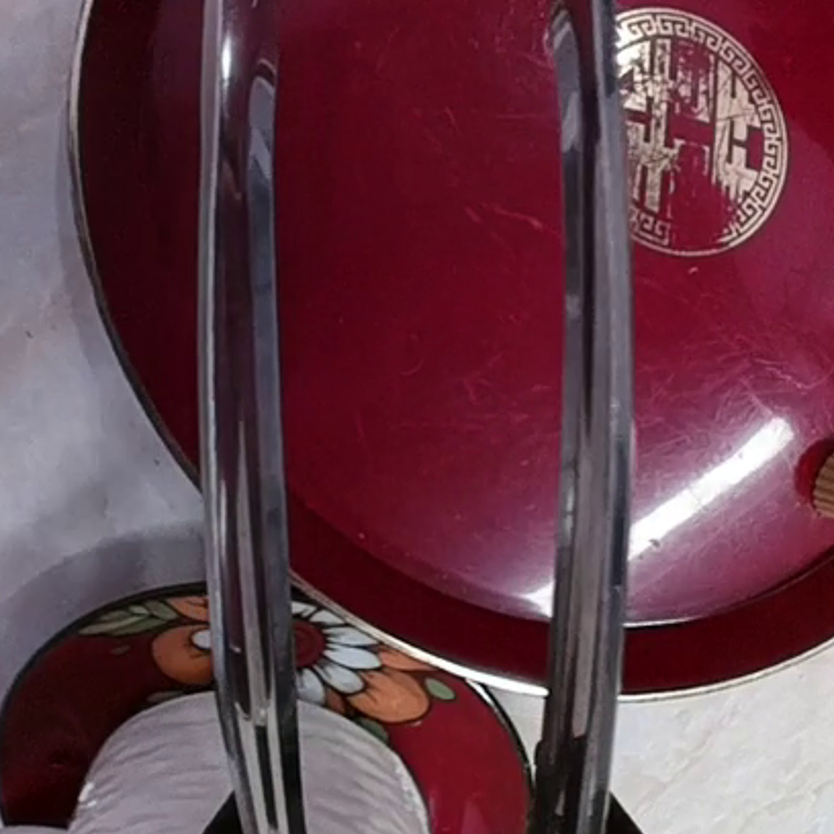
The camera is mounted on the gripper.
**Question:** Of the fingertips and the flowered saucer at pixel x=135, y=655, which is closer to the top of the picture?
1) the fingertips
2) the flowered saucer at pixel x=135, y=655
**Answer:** 2

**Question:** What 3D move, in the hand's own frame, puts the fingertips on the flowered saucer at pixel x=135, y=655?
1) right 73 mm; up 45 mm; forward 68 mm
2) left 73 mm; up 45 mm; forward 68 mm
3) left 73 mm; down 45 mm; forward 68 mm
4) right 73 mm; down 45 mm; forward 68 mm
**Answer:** 3

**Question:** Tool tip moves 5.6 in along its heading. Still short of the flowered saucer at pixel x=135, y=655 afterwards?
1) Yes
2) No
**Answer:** 2

